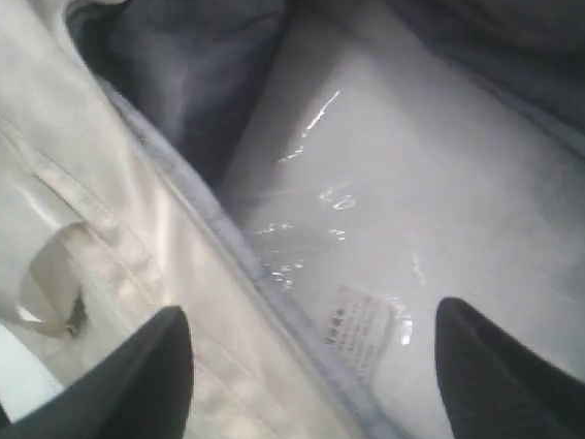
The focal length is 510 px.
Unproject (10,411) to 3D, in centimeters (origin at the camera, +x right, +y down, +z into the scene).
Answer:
(-19.8, 13.5, 36.8)

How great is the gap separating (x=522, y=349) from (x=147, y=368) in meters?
0.068

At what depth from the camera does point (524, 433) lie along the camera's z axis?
76 mm

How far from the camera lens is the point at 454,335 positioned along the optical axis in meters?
0.105

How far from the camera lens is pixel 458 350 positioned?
10.3 cm

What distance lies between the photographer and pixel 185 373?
116 millimetres

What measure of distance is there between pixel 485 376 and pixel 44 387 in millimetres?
358

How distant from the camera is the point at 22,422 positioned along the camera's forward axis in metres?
0.077

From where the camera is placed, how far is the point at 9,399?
1.211 feet

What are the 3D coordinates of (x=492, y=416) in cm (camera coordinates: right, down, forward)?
(3.4, 3.4, 8.8)

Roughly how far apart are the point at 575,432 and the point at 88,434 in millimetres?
65

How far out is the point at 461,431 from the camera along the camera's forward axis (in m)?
0.105

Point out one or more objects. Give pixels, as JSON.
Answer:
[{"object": "plastic-wrapped white panel", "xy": [437, 186]}]

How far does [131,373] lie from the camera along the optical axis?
8.9 centimetres

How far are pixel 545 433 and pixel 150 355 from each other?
0.216ft
